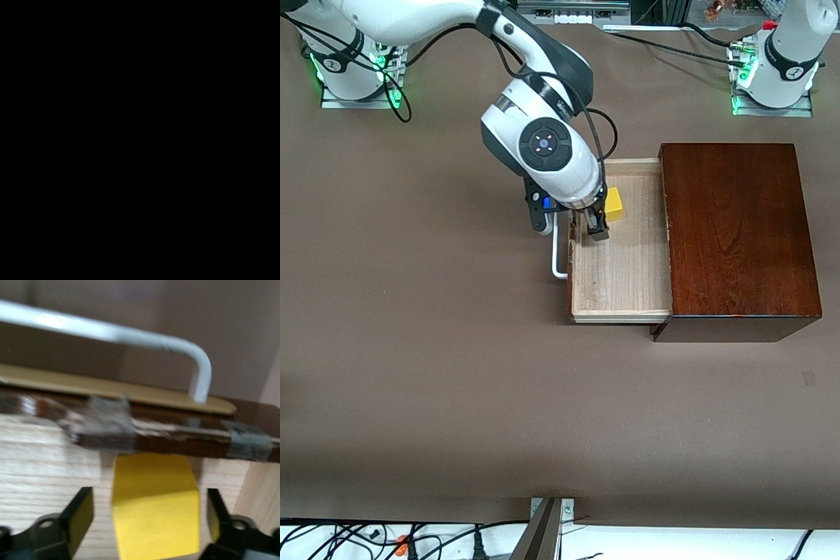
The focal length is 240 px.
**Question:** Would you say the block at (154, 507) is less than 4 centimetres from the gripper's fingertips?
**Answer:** Yes

